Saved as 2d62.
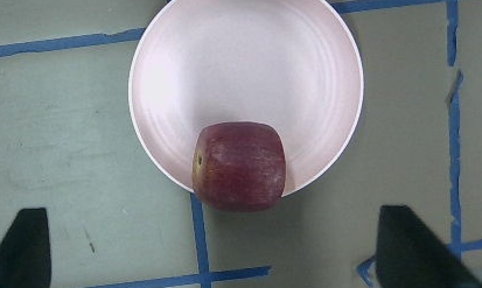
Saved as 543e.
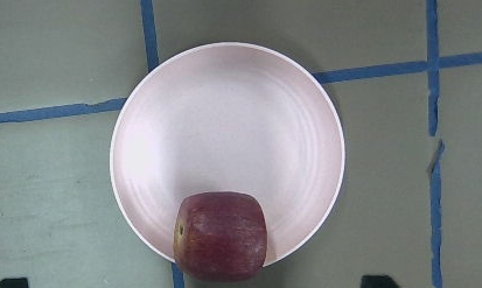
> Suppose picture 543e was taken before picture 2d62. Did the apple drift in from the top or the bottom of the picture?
the bottom
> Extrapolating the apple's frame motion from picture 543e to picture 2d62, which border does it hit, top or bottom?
top
